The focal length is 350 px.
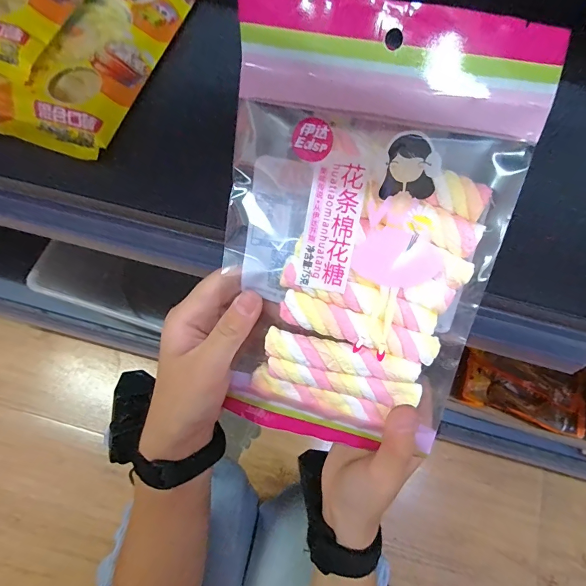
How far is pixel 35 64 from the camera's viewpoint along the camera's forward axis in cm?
31.5

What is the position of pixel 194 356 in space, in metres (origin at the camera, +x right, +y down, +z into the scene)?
(-0.054, 0.036, 0.200)

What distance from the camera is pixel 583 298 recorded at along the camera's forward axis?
26.3 centimetres

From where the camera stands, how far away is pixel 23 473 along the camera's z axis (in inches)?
28.14

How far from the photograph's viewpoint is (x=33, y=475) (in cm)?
71.3

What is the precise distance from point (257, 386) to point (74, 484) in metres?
0.697

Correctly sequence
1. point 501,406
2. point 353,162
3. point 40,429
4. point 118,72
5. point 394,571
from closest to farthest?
point 353,162 < point 118,72 < point 501,406 < point 394,571 < point 40,429

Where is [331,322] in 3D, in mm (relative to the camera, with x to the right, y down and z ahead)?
(22, 16, 187)

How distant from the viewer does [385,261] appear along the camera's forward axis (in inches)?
6.90

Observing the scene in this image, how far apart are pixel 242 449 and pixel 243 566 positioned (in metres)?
0.318

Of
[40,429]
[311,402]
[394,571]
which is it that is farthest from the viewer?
[40,429]

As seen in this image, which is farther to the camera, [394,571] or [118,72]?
[394,571]

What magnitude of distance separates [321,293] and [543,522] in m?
0.792

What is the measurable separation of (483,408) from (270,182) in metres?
0.554

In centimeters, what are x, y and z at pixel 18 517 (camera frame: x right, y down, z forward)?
(-51.1, 42.6, 67.8)

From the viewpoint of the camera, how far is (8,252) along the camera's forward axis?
0.858m

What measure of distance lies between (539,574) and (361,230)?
0.819m

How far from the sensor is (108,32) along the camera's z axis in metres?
0.349

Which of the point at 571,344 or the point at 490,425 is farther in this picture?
the point at 490,425

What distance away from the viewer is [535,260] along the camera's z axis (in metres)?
0.285

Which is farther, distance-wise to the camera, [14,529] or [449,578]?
[14,529]

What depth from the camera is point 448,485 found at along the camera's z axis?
2.157ft
